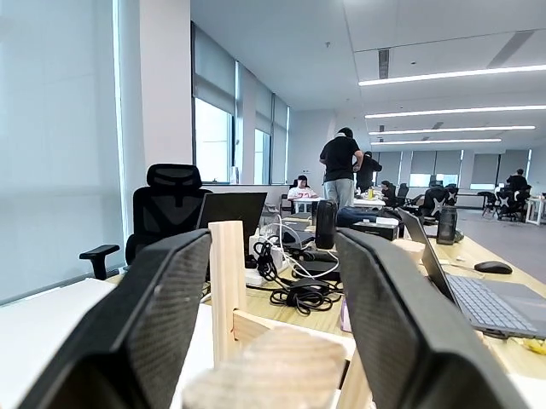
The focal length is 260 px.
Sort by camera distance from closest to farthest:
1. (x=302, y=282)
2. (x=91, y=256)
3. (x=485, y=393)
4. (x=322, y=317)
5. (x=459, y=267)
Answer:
(x=485, y=393), (x=322, y=317), (x=302, y=282), (x=459, y=267), (x=91, y=256)

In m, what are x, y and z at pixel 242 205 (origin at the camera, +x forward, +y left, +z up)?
(0.785, 0.091, 0.043)

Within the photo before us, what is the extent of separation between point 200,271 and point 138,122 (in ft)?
5.946

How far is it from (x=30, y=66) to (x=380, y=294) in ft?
6.307

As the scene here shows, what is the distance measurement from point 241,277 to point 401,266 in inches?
8.30

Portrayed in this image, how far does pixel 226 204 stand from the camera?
0.707m

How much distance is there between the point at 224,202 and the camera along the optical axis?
0.695 meters

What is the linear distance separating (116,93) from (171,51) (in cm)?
45.9

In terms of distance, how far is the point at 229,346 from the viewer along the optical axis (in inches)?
9.75

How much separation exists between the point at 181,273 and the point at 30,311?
0.663 m

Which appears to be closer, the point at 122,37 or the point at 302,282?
the point at 302,282

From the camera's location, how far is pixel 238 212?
0.777 m

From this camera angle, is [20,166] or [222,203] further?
[20,166]

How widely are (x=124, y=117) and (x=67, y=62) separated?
374 millimetres

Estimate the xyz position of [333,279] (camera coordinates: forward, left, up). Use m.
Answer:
(0.729, -0.173, -0.169)

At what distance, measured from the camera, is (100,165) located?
165.8 centimetres

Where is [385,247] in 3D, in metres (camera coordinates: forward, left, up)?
(0.074, -0.032, -0.008)

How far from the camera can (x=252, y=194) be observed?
824mm

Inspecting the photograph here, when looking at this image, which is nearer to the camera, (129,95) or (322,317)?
(322,317)

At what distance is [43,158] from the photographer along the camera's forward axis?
4.513 feet

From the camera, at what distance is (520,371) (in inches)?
15.20

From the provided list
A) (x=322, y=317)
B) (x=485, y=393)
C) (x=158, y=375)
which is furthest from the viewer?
(x=322, y=317)

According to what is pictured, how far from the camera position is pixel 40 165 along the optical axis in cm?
136.9
